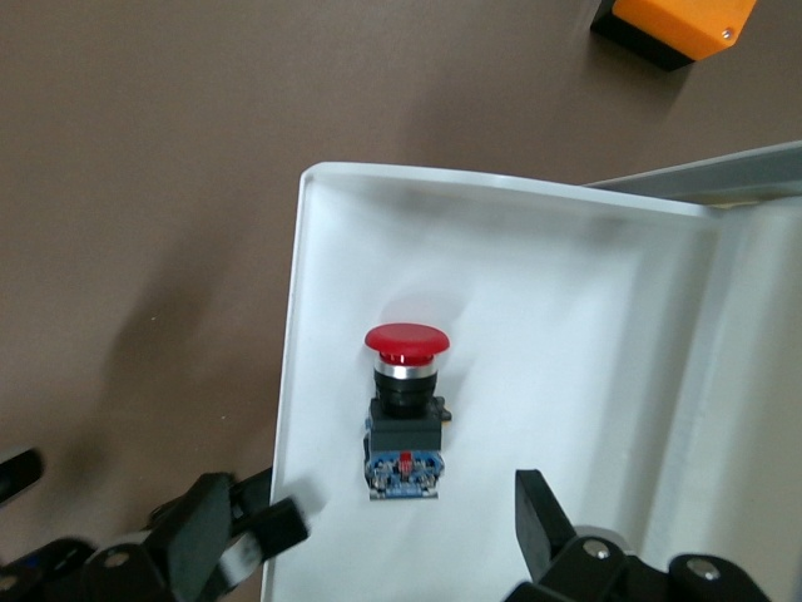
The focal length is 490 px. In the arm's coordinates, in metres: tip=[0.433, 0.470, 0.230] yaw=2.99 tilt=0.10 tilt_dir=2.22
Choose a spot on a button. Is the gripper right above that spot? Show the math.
Button: at (405, 408)
Where the gripper would land: (368, 386)
Offset right in the picture ≈ 0.017 m
Offset up in the picture ≈ -0.003 m
Picture right, in the arm's axes = (cos(yaw), sin(yaw)) = (cos(2.99), sin(2.99)) = (-0.989, 0.151)
Picture up, in the arm's axes = (-sin(yaw), cos(yaw)) = (-0.151, -0.989)
Move = offset right * picture right + offset up * picture up = 0.017 * (-0.989, 0.151) + (-0.003) * (-0.151, -0.989) = (-0.016, 0.006) m
New position = tip + move = (0.433, 0.470) + (-0.016, 0.006) = (0.417, 0.476) m
Length of the move = sqrt((-0.016)^2 + 0.006^2) = 0.017 m
Lined up (within 0.02 m)? 0.017 < 0.02, so yes
